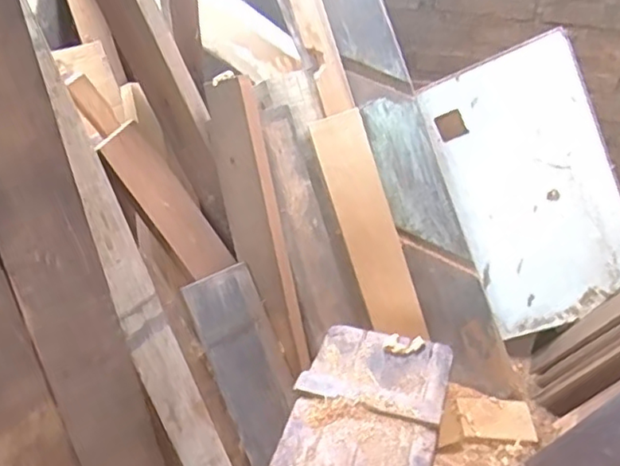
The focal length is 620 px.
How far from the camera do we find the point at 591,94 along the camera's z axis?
1.377 m

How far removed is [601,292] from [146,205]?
3.551ft

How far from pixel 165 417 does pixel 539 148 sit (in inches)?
39.19

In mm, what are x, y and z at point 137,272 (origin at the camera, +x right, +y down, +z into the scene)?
(-285, 64, 1014)

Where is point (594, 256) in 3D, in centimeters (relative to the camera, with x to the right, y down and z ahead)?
(67.2, 5.7, 147.7)

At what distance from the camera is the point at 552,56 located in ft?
4.416

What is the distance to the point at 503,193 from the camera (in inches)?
58.36

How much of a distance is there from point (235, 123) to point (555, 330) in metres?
0.980

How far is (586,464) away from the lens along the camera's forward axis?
47.18 inches

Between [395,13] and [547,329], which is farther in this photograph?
[547,329]

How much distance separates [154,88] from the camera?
5.136ft

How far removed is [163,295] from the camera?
1141 mm

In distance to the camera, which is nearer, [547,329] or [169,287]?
[169,287]

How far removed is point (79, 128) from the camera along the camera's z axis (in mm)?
965

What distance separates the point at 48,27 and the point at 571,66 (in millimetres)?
1158

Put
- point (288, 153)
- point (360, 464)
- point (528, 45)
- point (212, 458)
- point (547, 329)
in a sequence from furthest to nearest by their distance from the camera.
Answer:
point (547, 329), point (528, 45), point (288, 153), point (212, 458), point (360, 464)

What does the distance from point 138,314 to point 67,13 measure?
797mm

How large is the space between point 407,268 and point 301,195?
0.297 metres

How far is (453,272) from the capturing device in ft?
4.590

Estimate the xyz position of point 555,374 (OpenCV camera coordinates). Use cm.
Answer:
(58.8, 33.9, 148.7)

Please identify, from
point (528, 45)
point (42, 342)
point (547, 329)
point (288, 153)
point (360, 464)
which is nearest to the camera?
point (360, 464)

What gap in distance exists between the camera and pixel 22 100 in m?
0.756

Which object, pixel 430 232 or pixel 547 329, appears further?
pixel 547 329
